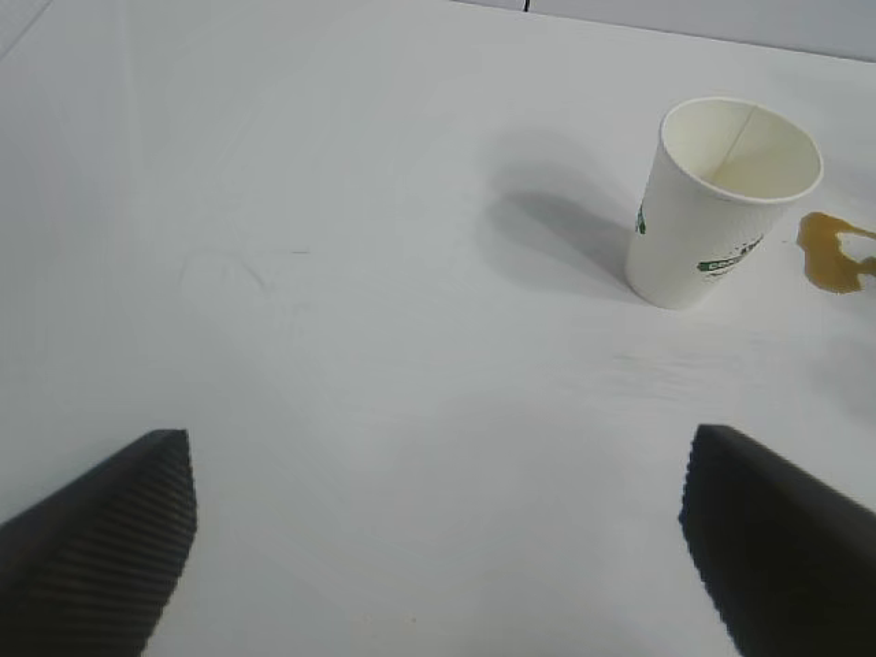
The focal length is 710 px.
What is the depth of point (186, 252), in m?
0.47
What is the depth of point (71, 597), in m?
0.09
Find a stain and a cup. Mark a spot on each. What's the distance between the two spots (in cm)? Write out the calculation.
Stain: pixel (835, 273), depth ~ 51.6 cm
Cup: pixel (731, 167), depth ~ 45.4 cm
Difference in the image plane ~ 11.9 cm
Depth difference = 51.6 - 45.4 = 6.2 cm
Total distance = sqrt(difference in the image plane**2 + depth difference**2) = sqrt(11.9**2 + 6.2**2) = 13.4 cm
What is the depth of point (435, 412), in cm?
41.2
